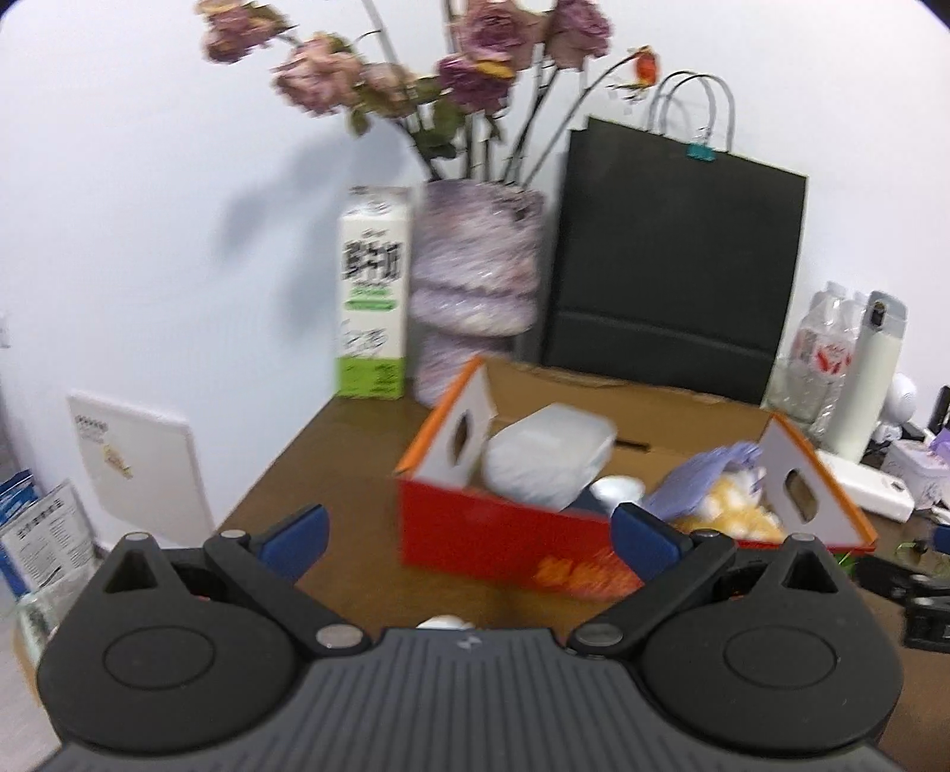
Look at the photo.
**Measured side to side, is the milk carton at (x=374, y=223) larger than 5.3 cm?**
Yes.

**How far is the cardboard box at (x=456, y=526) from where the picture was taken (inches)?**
About 9.6 in.

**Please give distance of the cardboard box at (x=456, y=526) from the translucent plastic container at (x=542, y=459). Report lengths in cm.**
About 7.3 cm.

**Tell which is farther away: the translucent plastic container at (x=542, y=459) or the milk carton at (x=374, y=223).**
The milk carton is farther.

